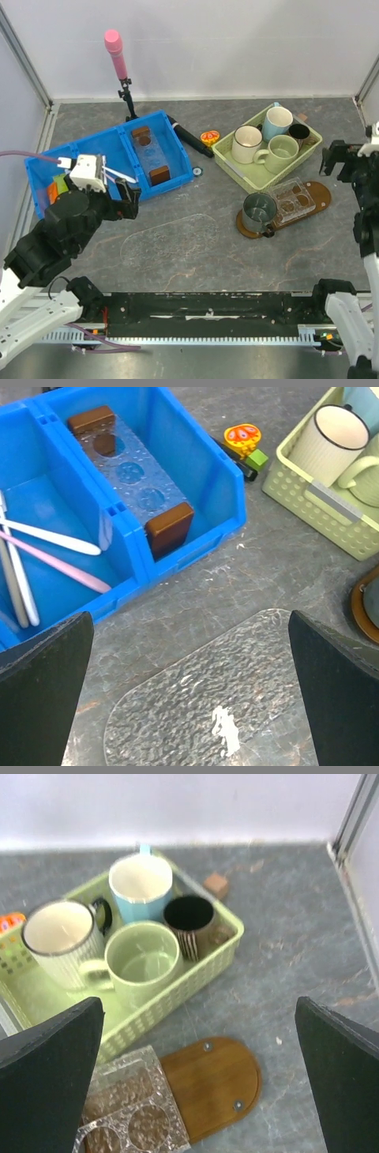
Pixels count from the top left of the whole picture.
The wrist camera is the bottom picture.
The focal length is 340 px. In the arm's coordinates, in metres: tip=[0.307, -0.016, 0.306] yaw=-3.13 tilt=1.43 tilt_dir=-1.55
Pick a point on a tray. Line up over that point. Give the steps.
Tray: pixel (216, 1078)
Spot straight below the gripper: (204, 1105)
Gap right in the image ≈ 0.013 m
Gap up in the image ≈ 0.030 m
Image right, in the arm's axes = (cos(yaw), sin(yaw)) = (cos(-3.13), sin(-3.13)) = (-1.000, -0.012)
Image up, in the arm's axes = (-sin(yaw), cos(yaw)) = (0.012, -1.000)
Move = gap right · image right + gap up · image up = 0.013 · (-1.000, -0.012) + 0.030 · (0.012, -1.000) = (-0.013, -0.030) m
New position = tip + move = (0.307, -0.016) + (-0.013, -0.030) = (0.294, -0.046) m
Length of the move = √((-0.013)² + (-0.030)²) = 0.033 m
Lined up before the move (within 0.02 m)? 0.033 ≥ 0.02, so no
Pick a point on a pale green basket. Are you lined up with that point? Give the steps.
Pale green basket: pixel (216, 951)
Spot straight below the gripper: (204, 1105)
Gap right in the image ≈ 0.015 m
Gap up in the image ≈ 0.167 m
Image right, in the arm's axes = (cos(yaw), sin(yaw)) = (cos(-3.13), sin(-3.13)) = (-1.000, -0.012)
Image up, in the arm's axes = (-sin(yaw), cos(yaw)) = (0.012, -1.000)
Move = gap right · image right + gap up · image up = 0.015 · (-1.000, -0.012) + 0.167 · (0.012, -1.000) = (-0.013, -0.167) m
New position = tip + move = (0.307, -0.016) + (-0.013, -0.167) = (0.294, -0.183) m
Length of the move = √((-0.013)² + (-0.167)²) = 0.168 m
Lined up (within 0.02 m)? 0.168 ≥ 0.02, so no
